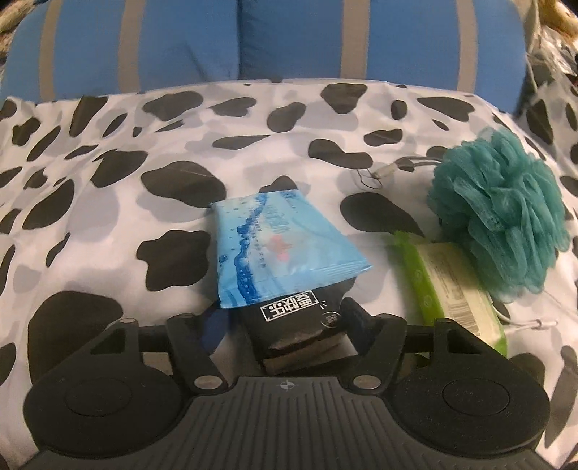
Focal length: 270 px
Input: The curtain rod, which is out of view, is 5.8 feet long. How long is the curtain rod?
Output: 5.8 feet
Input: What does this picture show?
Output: A black gripper is at a dark item with a light blue packet on top, on a white sheet with dark spots, with a green pack and a teal mesh pouf to the right.
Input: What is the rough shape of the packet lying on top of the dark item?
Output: Flat and rectangular
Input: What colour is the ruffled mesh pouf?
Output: Teal
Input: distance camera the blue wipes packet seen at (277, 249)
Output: 145 mm
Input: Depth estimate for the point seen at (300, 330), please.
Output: 126 mm
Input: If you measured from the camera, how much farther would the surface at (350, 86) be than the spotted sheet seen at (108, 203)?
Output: 166 mm
